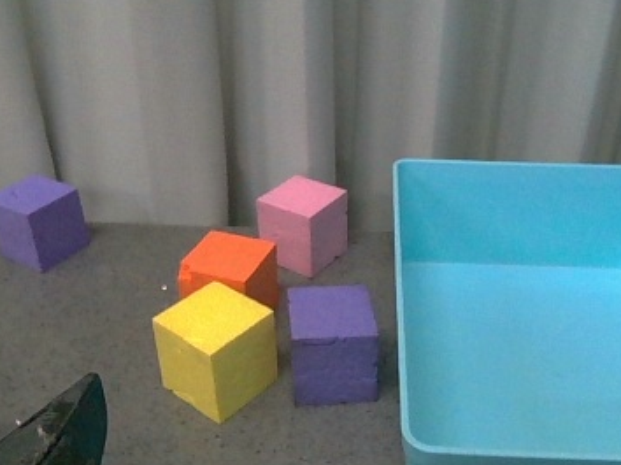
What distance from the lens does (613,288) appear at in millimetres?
599

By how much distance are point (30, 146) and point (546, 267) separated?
0.503 meters

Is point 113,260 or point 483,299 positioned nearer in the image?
point 483,299

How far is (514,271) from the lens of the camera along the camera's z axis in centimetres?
62.8

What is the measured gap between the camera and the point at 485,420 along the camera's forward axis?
0.467 m

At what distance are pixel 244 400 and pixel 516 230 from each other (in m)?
0.292

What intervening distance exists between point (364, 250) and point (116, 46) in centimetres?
29.5

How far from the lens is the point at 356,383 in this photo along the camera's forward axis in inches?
18.68

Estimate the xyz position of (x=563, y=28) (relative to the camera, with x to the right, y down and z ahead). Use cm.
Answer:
(22.8, -18.3, 62.3)

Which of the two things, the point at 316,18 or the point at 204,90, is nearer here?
the point at 316,18

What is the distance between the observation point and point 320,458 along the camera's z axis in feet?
1.451

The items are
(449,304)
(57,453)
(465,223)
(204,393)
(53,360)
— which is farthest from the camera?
(465,223)

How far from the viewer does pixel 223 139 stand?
2.286 feet

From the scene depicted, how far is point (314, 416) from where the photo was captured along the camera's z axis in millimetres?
474

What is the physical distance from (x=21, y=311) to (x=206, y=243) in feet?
0.563

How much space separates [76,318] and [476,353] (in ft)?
1.063

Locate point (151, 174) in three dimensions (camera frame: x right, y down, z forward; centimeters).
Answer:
(-15.7, -5.7, 69.4)

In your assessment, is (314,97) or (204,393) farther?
(314,97)

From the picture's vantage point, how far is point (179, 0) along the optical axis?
0.607m

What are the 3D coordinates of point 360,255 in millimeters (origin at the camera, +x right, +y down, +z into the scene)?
(48, 22, 663)

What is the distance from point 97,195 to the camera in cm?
73.2

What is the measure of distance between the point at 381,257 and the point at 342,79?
6.75 inches

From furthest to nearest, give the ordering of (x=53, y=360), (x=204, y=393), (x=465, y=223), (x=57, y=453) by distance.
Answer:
1. (x=465, y=223)
2. (x=53, y=360)
3. (x=204, y=393)
4. (x=57, y=453)
